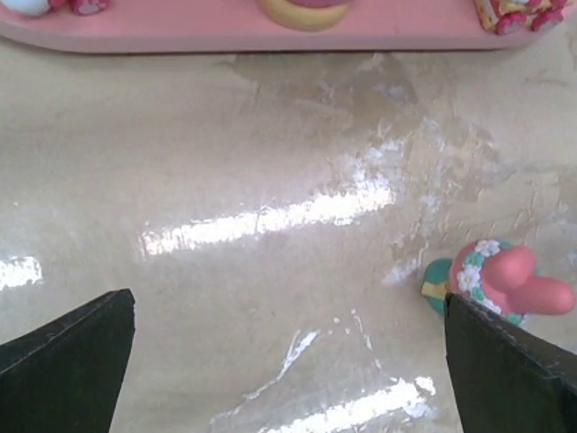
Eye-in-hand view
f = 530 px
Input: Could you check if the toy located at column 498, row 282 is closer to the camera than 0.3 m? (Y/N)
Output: Y
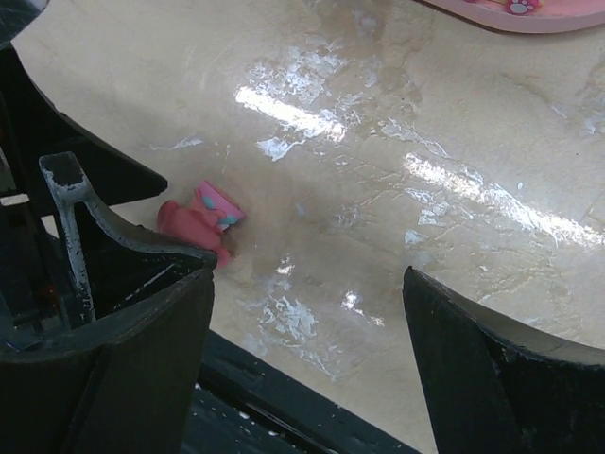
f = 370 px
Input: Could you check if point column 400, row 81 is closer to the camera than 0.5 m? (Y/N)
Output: Y
